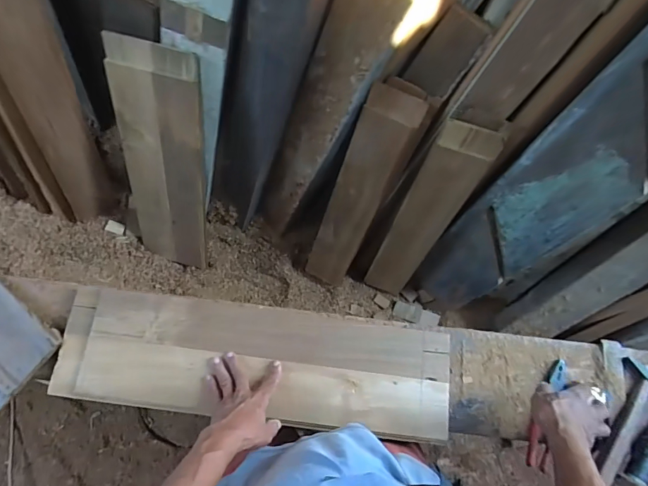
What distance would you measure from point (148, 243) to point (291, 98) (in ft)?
2.029

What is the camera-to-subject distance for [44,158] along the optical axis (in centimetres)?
93.5

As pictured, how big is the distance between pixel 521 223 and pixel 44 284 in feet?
3.197

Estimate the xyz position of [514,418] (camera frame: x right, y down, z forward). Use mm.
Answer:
(342, 317, 733)

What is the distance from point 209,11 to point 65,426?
1.256 metres

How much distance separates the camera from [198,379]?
665 millimetres

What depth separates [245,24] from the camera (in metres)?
0.719

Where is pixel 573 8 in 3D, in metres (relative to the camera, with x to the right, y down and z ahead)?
(0.362, -0.340, 0.602)

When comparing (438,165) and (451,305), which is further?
(451,305)

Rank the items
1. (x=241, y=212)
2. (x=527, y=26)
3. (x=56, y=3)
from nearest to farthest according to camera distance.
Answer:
(x=527, y=26)
(x=56, y=3)
(x=241, y=212)

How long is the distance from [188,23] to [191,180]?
1.148 feet

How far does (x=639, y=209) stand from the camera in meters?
0.833

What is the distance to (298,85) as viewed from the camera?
0.811 metres

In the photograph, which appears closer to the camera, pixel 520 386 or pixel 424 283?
pixel 520 386

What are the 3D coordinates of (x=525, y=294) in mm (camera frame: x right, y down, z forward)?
(570, 146, 1158)

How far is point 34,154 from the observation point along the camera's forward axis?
0.928 m

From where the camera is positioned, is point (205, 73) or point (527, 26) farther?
point (205, 73)

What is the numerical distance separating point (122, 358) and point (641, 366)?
0.940 m

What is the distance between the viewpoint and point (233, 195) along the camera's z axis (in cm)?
110.3

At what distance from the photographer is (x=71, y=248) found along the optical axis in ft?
3.513

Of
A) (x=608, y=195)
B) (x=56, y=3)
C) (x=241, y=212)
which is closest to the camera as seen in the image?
(x=608, y=195)

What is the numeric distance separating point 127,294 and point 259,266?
23.65 inches

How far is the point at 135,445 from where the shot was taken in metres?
1.211
